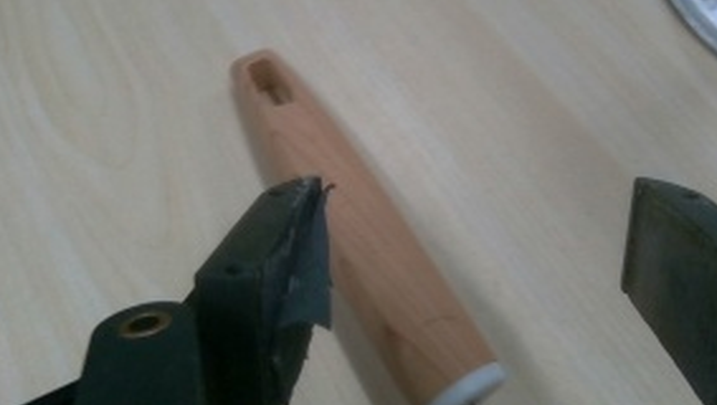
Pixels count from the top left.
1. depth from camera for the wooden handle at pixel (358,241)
135 mm, roughly.
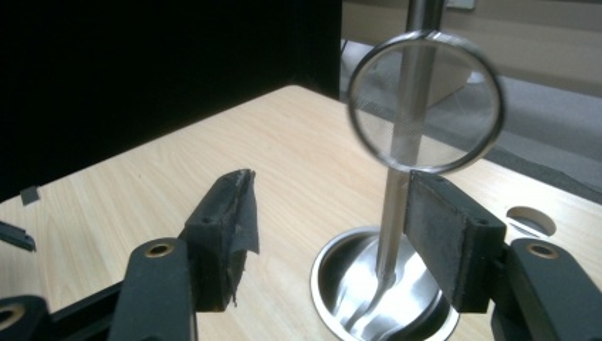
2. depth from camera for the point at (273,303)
306 mm, roughly.
